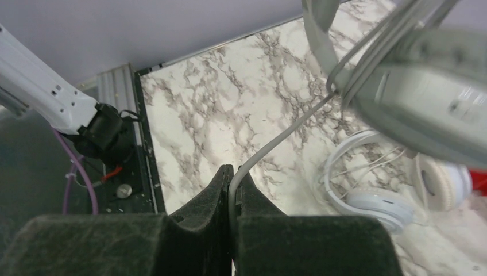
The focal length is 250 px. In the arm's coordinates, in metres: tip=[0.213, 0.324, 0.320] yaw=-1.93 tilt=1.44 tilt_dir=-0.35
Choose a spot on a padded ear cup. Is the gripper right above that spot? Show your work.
Padded ear cup: pixel (378, 199)
Going straight down, the gripper lands at: (260, 251)
Error right in the image ≈ 0.171 m
Error up in the image ≈ 0.051 m
Image right, in the arm's axes = (cos(yaw), sin(yaw)) = (cos(-1.93), sin(-1.93)) = (-0.352, -0.936)
Image up, in the arm's axes = (-sin(yaw), cos(yaw)) = (0.936, -0.352)
Move = error right · image right + error up · image up = 0.171 · (-0.352, -0.936) + 0.051 · (0.936, -0.352) = (-0.012, -0.178) m
Goal = tip + move = (0.213, 0.324) + (-0.012, -0.178) = (0.201, 0.146) m
Length of the move = √((-0.012)² + (-0.178)²) = 0.178 m
Lined up (within 0.02 m)? 0.178 ≥ 0.02, so no
